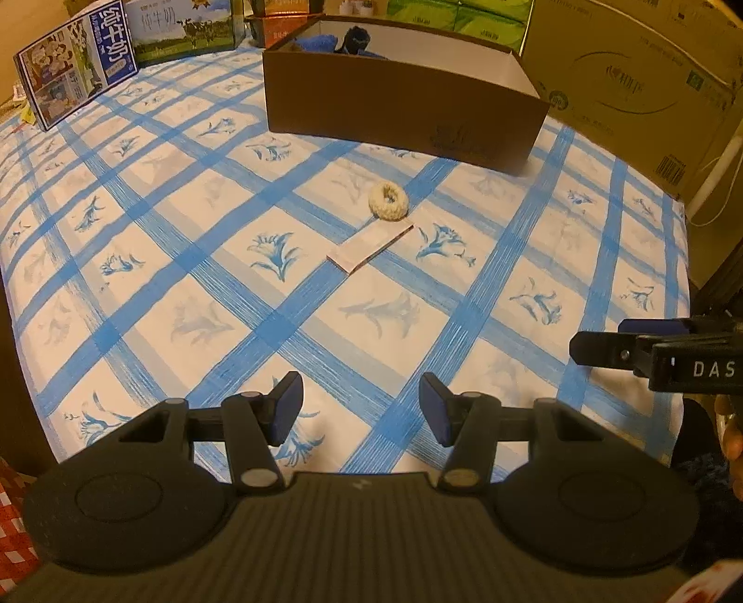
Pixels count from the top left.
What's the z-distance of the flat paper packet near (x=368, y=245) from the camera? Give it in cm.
~31.4cm

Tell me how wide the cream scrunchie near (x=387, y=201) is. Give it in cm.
~4.1cm

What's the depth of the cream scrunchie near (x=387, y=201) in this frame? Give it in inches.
~13.8in

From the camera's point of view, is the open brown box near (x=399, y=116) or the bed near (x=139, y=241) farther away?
the open brown box

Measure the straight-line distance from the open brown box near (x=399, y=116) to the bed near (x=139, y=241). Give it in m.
~0.325m

